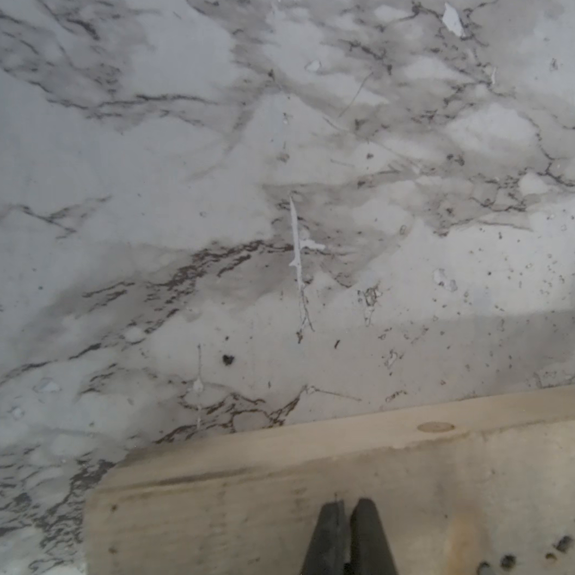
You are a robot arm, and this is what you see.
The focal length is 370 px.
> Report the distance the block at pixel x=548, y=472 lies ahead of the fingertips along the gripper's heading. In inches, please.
0.2 in
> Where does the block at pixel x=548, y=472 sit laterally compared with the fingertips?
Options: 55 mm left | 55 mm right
55 mm right
